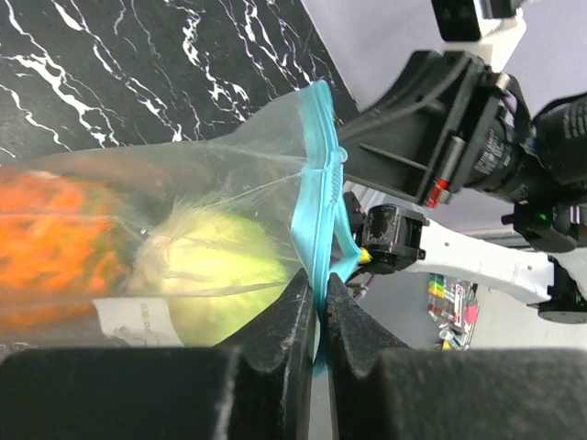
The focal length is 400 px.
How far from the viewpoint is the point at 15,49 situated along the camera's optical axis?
0.346 metres

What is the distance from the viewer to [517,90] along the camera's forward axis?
26.5cm

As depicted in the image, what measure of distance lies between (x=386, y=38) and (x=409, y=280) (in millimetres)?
441

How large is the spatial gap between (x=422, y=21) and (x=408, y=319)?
524mm

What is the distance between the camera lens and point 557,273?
1.644 feet

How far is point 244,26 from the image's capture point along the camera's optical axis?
53.0cm

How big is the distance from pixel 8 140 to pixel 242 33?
308mm

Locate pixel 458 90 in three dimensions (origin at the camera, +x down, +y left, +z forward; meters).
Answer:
(-0.082, -0.104, 0.242)

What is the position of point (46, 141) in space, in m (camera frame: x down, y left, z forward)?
(-0.067, 0.211, 0.355)

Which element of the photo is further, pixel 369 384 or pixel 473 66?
pixel 473 66

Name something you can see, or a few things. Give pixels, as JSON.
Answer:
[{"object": "orange pineapple", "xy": [25, 243]}, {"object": "light-blue strip", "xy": [318, 197]}]

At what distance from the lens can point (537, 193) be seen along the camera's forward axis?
308 millimetres

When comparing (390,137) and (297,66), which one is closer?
(390,137)

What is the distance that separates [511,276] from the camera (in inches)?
19.55

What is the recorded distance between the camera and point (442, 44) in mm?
590

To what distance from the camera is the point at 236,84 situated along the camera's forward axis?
0.510m

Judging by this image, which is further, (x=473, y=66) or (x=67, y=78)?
(x=67, y=78)

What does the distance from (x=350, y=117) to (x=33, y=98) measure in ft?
1.535
